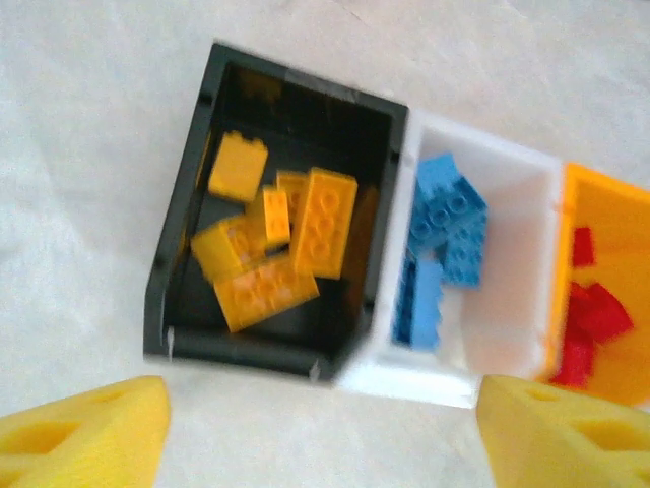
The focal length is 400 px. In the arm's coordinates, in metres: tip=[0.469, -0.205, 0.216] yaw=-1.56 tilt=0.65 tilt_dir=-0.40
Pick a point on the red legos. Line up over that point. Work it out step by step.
Red legos: pixel (588, 315)
Where the gripper would land: (244, 335)
Error right in the picture ≈ 0.265 m
Error up in the picture ≈ 0.006 m
Picture right, in the arm's axes = (cos(yaw), sin(yaw)) = (cos(-1.56), sin(-1.56)) = (0.011, -1.000)
Picture up, in the arm's axes = (-sin(yaw), cos(yaw)) = (1.000, 0.011)
Move = error right × picture right + error up × picture up = 0.265 × (0.011, -1.000) + 0.006 × (1.000, 0.011) = (0.009, -0.265) m
Goal = tip + move = (0.469, -0.205) + (0.009, -0.265) = (0.478, -0.470) m
Distance to move = √(0.009² + (-0.265)²) = 0.265 m
Lined up already (within 0.02 m)? 0.265 ≥ 0.02, so no
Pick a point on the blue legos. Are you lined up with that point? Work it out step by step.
Blue legos: pixel (442, 229)
Where the gripper would land: (244, 335)
Error right in the picture ≈ 0.141 m
Error up in the picture ≈ 0.071 m
Picture right, in the arm's axes = (cos(yaw), sin(yaw)) = (cos(-1.56), sin(-1.56)) = (0.011, -1.000)
Picture up, in the arm's axes = (-sin(yaw), cos(yaw)) = (1.000, 0.011)
Move = error right × picture right + error up × picture up = 0.141 × (0.011, -1.000) + 0.071 × (1.000, 0.011) = (0.073, -0.140) m
Goal = tip + move = (0.469, -0.205) + (0.073, -0.140) = (0.542, -0.345) m
Distance to move = √(0.073² + (-0.140)²) = 0.158 m
Lined up (within 0.02 m)? 0.158 ≥ 0.02, so no
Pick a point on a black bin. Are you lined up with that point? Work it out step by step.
Black bin: pixel (179, 260)
Where the gripper would land: (244, 335)
Error right in the picture ≈ -0.039 m
Error up in the picture ≈ 0.043 m
Picture right, in the arm's axes = (cos(yaw), sin(yaw)) = (cos(-1.56), sin(-1.56)) = (0.011, -1.000)
Picture up, in the arm's axes = (-sin(yaw), cos(yaw)) = (1.000, 0.011)
Move = error right × picture right + error up × picture up = -0.039 × (0.011, -1.000) + 0.043 × (1.000, 0.011) = (0.043, 0.039) m
Goal = tip + move = (0.469, -0.205) + (0.043, 0.039) = (0.512, -0.166) m
Distance to move = √(0.043² + 0.039²) = 0.058 m
Lined up (within 0.02 m)? 0.058 ≥ 0.02, so no
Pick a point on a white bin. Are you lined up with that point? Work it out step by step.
White bin: pixel (518, 273)
Where the gripper would land: (244, 335)
Error right in the picture ≈ 0.184 m
Error up in the picture ≈ 0.038 m
Picture right, in the arm's axes = (cos(yaw), sin(yaw)) = (cos(-1.56), sin(-1.56)) = (0.011, -1.000)
Picture up, in the arm's axes = (-sin(yaw), cos(yaw)) = (1.000, 0.011)
Move = error right × picture right + error up × picture up = 0.184 × (0.011, -1.000) + 0.038 × (1.000, 0.011) = (0.040, -0.184) m
Goal = tip + move = (0.469, -0.205) + (0.040, -0.184) = (0.509, -0.389) m
Distance to move = √(0.040² + (-0.184)²) = 0.188 m
Lined up (within 0.02 m)? 0.188 ≥ 0.02, so no
